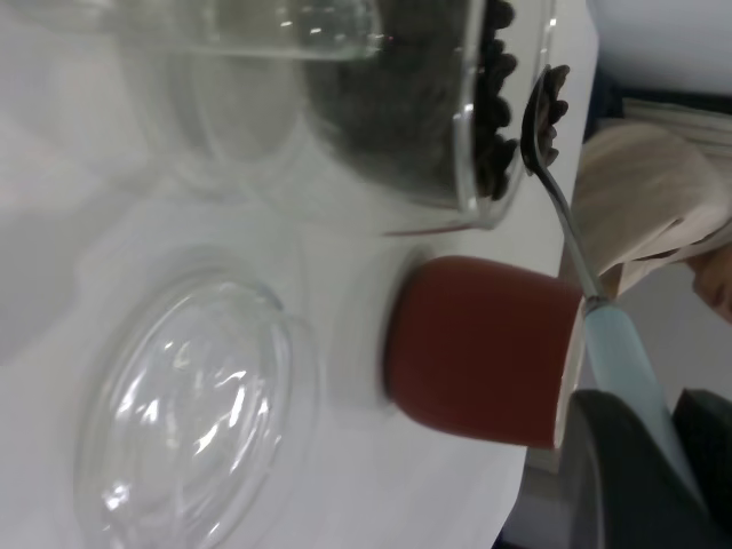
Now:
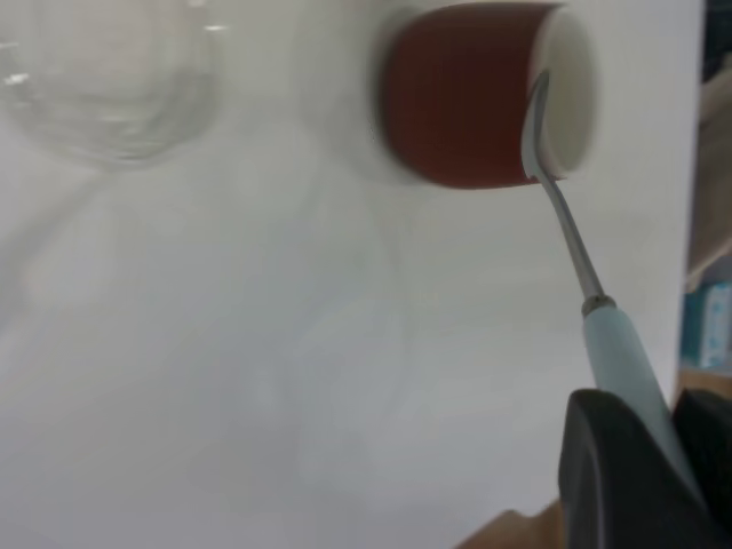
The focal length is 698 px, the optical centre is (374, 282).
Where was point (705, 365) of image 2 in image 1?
hidden
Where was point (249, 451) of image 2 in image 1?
out of view
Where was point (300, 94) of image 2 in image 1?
[325, 387]
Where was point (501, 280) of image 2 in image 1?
[436, 470]
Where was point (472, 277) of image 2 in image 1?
[419, 480]
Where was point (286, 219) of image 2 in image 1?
[300, 517]
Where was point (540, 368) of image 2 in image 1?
[449, 532]
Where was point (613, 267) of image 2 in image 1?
hidden
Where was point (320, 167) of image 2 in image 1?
[331, 449]
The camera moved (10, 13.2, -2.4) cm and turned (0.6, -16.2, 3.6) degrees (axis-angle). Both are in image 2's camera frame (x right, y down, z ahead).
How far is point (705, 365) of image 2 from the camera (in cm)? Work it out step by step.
Match in image 1: hidden, so can't triangulate
Depth ≈ 150.2 cm
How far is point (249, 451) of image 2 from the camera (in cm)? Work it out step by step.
Match in image 1: out of view, so can't triangulate
Depth ≈ 32.0 cm
